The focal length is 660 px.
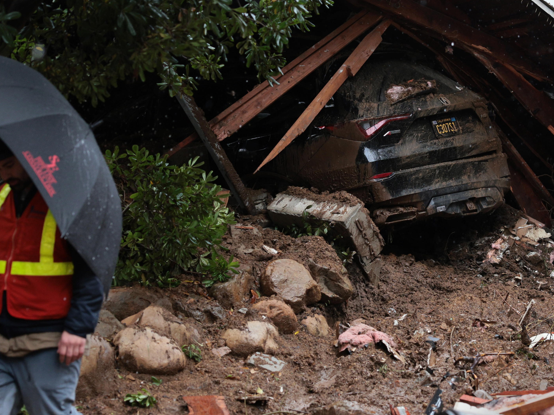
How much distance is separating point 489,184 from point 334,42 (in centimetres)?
229

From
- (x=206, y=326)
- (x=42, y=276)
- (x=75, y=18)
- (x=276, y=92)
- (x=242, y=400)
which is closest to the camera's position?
(x=42, y=276)

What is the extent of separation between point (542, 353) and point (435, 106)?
9.03 feet

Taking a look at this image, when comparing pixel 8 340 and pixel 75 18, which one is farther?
pixel 75 18

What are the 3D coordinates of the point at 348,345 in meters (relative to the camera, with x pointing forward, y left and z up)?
(5.33, -0.58, -1.13)

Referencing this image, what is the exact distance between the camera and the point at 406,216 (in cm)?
680

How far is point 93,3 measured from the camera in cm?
335

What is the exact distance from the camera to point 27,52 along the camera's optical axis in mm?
4198

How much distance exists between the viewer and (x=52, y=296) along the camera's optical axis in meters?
2.89

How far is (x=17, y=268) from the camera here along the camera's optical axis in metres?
2.88

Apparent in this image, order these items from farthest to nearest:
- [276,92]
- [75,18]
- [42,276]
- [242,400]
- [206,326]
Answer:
1. [276,92]
2. [206,326]
3. [242,400]
4. [75,18]
5. [42,276]

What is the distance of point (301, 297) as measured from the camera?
5.72 metres

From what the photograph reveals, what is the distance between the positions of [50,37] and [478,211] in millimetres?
4765

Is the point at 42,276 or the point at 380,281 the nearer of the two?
the point at 42,276

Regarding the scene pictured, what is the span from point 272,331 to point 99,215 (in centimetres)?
274

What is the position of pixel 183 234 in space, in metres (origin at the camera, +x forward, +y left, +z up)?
(5.08, 0.70, -0.20)

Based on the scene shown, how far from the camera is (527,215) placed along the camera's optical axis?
8.30 meters

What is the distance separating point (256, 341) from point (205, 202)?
1.13 m

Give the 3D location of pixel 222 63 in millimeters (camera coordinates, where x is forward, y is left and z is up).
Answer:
(5374, 429, 1163)

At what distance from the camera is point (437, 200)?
677 cm

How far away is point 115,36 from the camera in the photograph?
134 inches

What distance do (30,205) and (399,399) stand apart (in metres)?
2.78

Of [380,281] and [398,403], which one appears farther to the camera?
[380,281]
